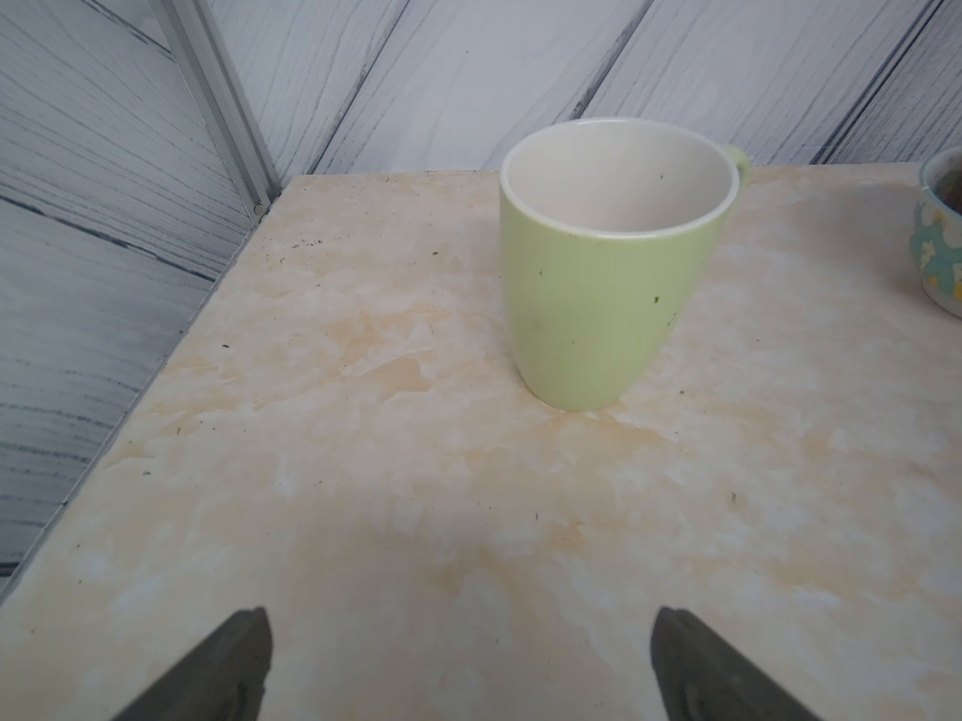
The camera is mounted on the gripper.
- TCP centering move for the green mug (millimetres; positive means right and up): [54, 52]
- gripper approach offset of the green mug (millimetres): 74
